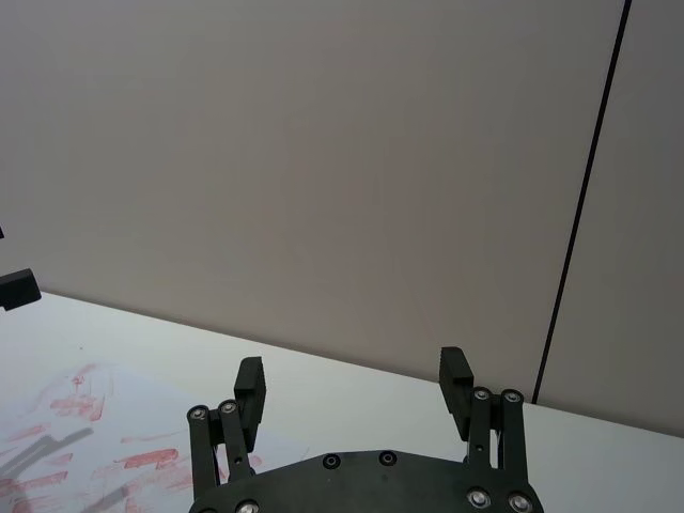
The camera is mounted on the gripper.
Q1. In three-dimensional space, how far apart are point (543,360) and point (291,197)?
a: 13 inches
b: 27 inches
c: 6 inches
A1. a

Q2. From where this photo was taken, how far away is point (176,158)?
a: 20 inches
b: 81 inches
c: 40 inches
d: 164 inches
A2. a

Q3. Could you work out the distance between point (174,346) and point (111,175)?
a: 9 inches
b: 3 inches
c: 5 inches
A3. a

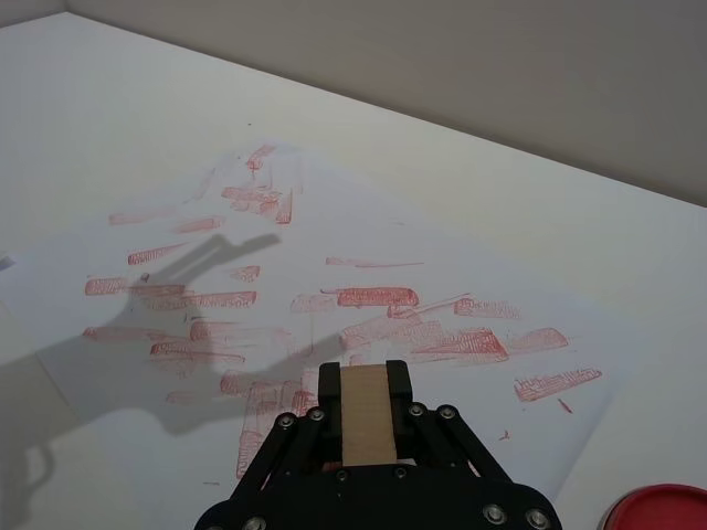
Q4. In three-dimensional space, how far apart are point (372,203) and point (433,309)?
a: 8 inches
b: 4 inches
c: 2 inches
A4. b

Q5. From where this photo was taken, how far away is point (161,74)?
a: 17 inches
b: 26 inches
A5. a

Q6. Could you work out the distance between point (643,228) and point (161,74)?
a: 7 inches
b: 11 inches
c: 18 inches
A6. c

